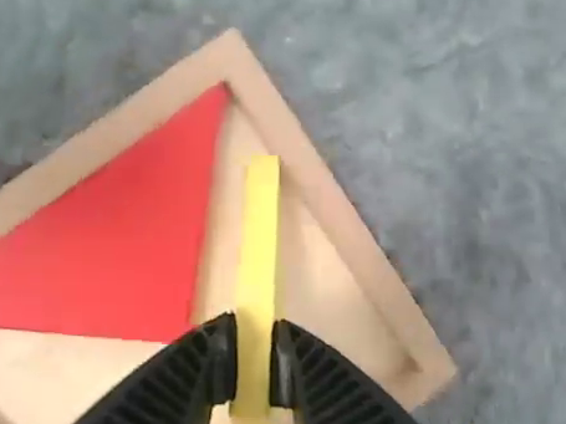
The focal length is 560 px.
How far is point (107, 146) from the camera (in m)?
0.14
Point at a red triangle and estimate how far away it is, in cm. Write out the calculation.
Location: (96, 262)
Opposite edges: (57, 199), (157, 341)
Size in pixels = √((157 - 57)² + (341 - 199)²) = 174 px
Actual size ≈ 4.5 cm
Depth = focal length · actual size / size in pixels = 560 · 4.5 / 174 = 14.5 cm
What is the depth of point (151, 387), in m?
0.10
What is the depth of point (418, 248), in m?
0.18
